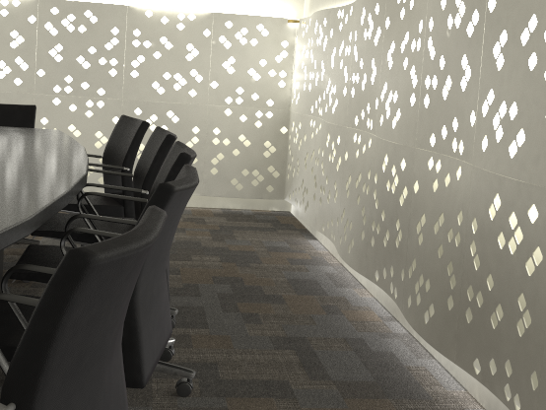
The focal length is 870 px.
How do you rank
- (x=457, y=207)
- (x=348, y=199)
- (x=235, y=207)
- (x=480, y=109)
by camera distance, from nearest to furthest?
(x=480, y=109) < (x=457, y=207) < (x=348, y=199) < (x=235, y=207)

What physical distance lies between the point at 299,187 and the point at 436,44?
8.96ft

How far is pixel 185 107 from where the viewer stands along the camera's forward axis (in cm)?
614

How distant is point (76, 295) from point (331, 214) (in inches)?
147

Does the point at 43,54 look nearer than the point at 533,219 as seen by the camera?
No

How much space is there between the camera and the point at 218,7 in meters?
6.21

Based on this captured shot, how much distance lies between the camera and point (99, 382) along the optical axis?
53.3 inches

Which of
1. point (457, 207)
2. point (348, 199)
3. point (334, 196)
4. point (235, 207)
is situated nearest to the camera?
point (457, 207)

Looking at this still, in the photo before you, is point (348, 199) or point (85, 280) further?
point (348, 199)

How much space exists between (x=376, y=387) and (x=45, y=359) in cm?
190

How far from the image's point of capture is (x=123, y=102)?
6.09 meters

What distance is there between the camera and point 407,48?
3.52 m

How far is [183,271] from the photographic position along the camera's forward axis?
4.36 meters

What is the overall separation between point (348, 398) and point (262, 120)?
3692mm

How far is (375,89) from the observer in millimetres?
3976

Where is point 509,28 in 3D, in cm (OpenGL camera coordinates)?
(69, 52, -254)

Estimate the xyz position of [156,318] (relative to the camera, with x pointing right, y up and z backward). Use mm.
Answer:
(-266, -259, -2017)

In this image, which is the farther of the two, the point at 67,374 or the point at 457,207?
the point at 457,207

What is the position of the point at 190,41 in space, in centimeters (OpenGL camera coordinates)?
(-58, 115, -609)

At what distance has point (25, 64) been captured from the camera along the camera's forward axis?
6093 millimetres

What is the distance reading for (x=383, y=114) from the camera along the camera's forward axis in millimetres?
3773

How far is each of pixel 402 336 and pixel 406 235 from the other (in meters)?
0.41

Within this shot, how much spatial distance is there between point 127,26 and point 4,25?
0.82 meters
